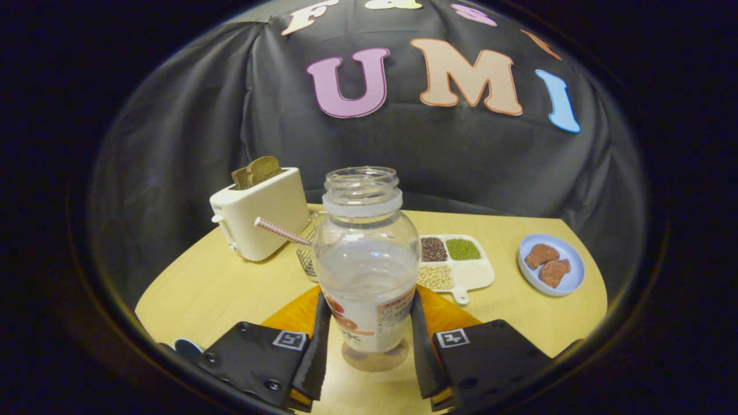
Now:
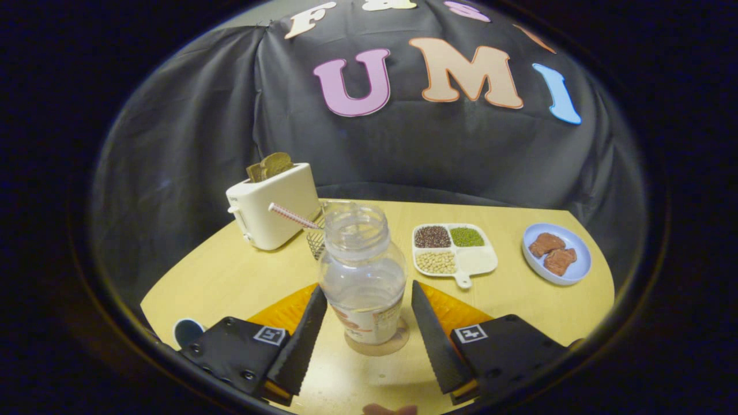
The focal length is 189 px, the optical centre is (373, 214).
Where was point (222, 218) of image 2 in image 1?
[207, 226]
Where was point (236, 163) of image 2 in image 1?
[222, 165]
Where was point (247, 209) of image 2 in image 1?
[232, 218]
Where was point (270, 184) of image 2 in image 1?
[257, 191]
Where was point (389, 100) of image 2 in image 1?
[385, 102]
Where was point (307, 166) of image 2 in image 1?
[295, 171]
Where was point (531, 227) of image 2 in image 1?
[527, 238]
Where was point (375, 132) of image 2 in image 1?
[368, 136]
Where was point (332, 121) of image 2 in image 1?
[324, 122]
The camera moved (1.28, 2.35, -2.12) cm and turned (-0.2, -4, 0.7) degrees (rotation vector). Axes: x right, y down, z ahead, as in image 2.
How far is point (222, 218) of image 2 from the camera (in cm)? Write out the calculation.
Same point in image 1: (207, 226)
Lens distortion: too large to triangulate
Depth ≈ 70.7 cm
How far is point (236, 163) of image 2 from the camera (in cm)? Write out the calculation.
Same point in image 1: (222, 165)
Lens distortion: too large to triangulate
Depth ≈ 71.1 cm
